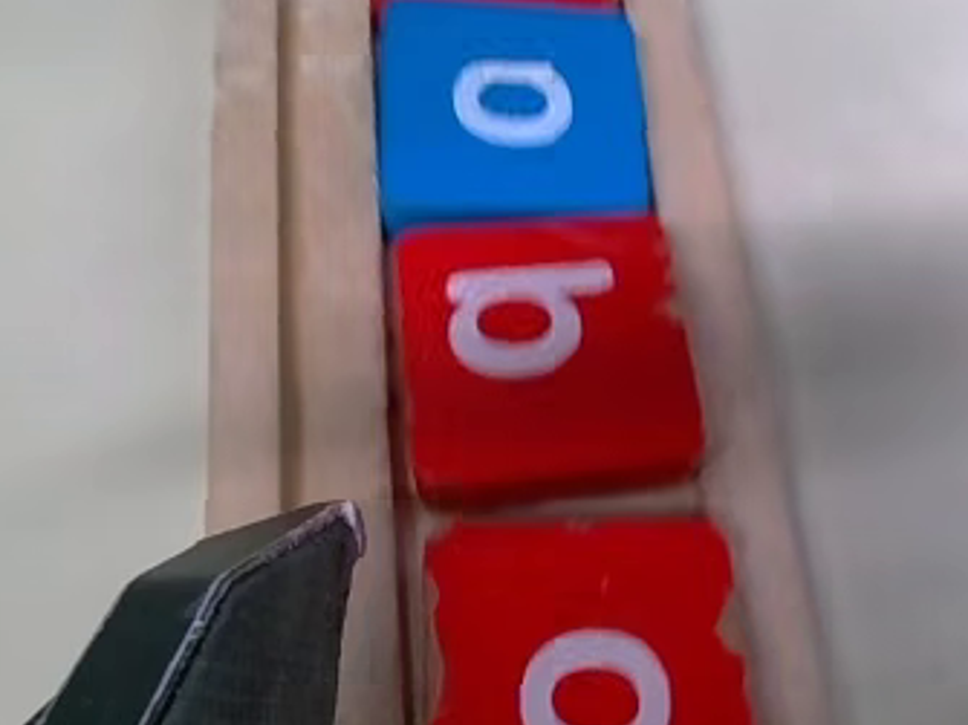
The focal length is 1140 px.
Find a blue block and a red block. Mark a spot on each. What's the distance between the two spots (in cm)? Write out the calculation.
Blue block: pixel (510, 105), depth ≈ 13.2 cm
Red block: pixel (593, 712), depth ≈ 10.4 cm
Offset across the image ≈ 6.5 cm
Depth offset = 13.2 - 10.4 = 2.8 cm
Total distance = sqrt(offset across the image^2 + depth offset^2) = sqrt(6.5^2 + 2.8^2) = 7.1 cm
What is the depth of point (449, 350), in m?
0.118
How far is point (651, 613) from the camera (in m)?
0.109
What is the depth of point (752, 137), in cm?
14.0
